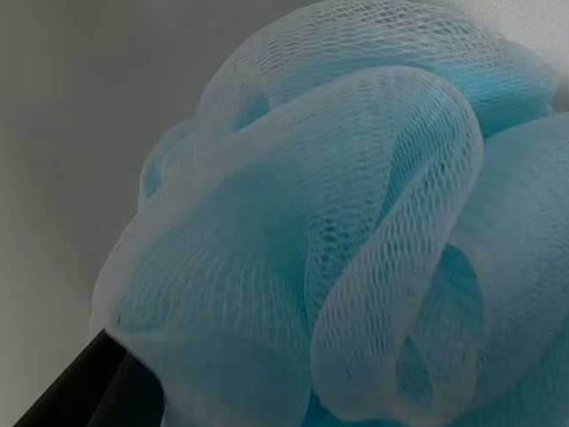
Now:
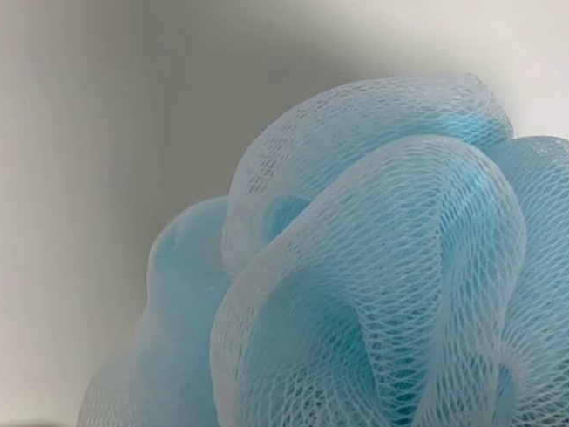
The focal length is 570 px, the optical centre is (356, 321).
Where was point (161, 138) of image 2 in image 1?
out of view
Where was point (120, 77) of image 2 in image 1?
out of view
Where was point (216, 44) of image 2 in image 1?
out of view
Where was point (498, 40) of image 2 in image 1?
out of view
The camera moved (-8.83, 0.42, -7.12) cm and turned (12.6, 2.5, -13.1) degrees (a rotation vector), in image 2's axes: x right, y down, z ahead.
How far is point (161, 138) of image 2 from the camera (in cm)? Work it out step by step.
In image 1: out of view, so can't triangulate
Depth by eye ≈ 24.9 cm
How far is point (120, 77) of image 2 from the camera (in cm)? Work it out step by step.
In image 1: out of view, so can't triangulate
Depth by eye ≈ 24.5 cm
